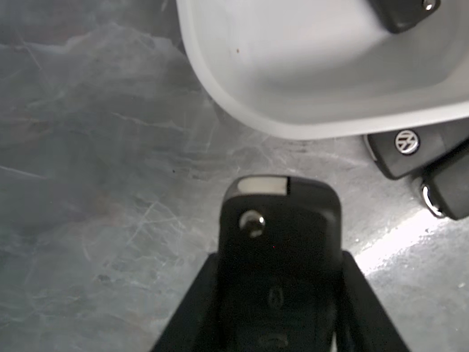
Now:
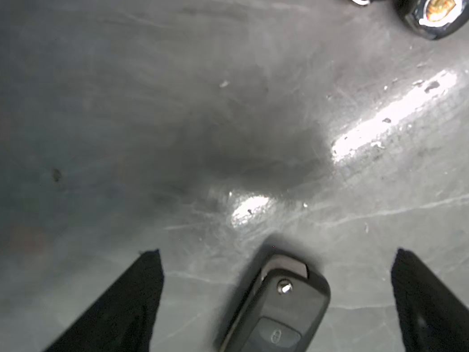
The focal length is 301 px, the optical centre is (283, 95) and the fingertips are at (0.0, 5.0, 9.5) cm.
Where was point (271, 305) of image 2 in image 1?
out of view
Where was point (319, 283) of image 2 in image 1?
out of view
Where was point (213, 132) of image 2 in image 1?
[453, 320]
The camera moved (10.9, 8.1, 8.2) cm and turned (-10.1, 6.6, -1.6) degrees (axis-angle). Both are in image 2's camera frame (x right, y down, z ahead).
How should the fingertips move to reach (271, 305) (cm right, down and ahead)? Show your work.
Match in image 1: out of view, so can't triangulate
Depth ≈ 13.1 cm
Right of the camera ≈ -0.5 cm
Down from the camera ≈ 8.5 cm
Offset = (right, down, depth) - fingertips = (-0.5, 8.5, 13.1) - (0.0, 5.0, 9.5) = (-0.5, 3.5, 3.6) cm
Would closing now pinch that exact spot? no
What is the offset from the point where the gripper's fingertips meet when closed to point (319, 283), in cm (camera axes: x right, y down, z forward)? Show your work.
Match in image 1: out of view, so can't triangulate
Depth ≈ 13.5 cm
Right of the camera ≈ 1.6 cm
Down from the camera ≈ 7.9 cm
Offset = (right, down, depth) - fingertips = (1.6, 7.9, 13.5) - (0.0, 5.0, 9.5) = (1.6, 2.9, 4.0) cm
Would closing now pinch that exact spot? no
